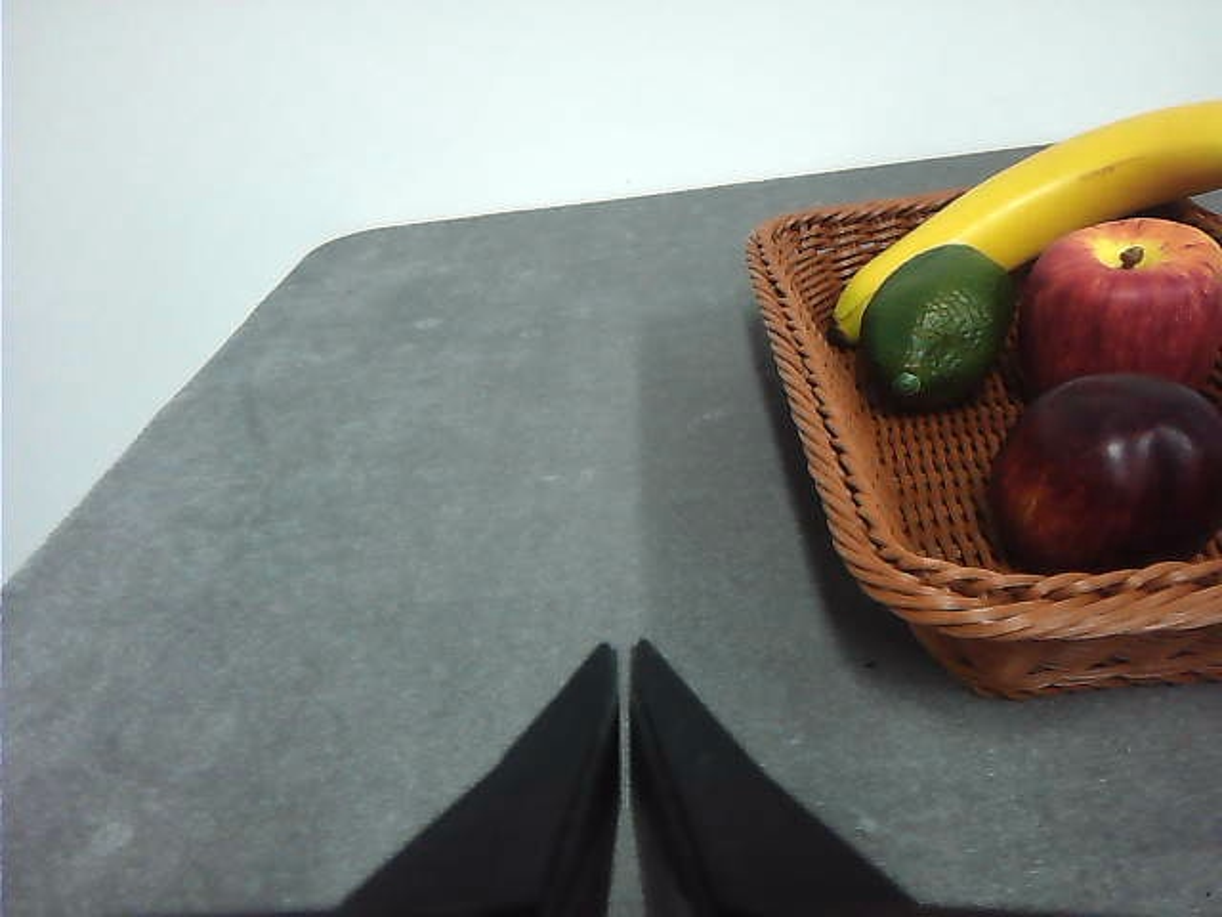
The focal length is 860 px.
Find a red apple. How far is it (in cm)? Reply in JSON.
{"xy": [1121, 297], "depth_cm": 29.9}
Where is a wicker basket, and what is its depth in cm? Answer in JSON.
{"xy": [902, 478], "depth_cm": 32.6}
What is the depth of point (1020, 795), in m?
0.23
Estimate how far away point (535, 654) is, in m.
0.29
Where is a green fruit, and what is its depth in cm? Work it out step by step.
Pixel: (936, 323)
Edge pixels: (890, 395), (983, 255)
Span in the image = √((983 - 890)² + (395 - 255)²) = 168 px
Actual span ≈ 6.9 cm
Depth = focal length × actual span / span in the image = 860 × 6.9 / 168 = 35.3 cm
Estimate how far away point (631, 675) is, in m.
0.27
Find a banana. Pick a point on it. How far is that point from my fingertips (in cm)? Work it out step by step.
Where the fingertips would meet: at (632, 668), depth ≈ 12.3 cm
Banana: at (1152, 157), depth ≈ 35.5 cm
Ahead = object depth - fingertip depth = 35.5 - 12.3 = 23.2 cm
Right of the fingertips ≈ 21.4 cm
Down from the fingertips ≈ -15.3 cm
Straight-line distance = √(ahead² + right² + down²) = √(23.2² + 21.4² + (-15.3)²) = 35.1 cm
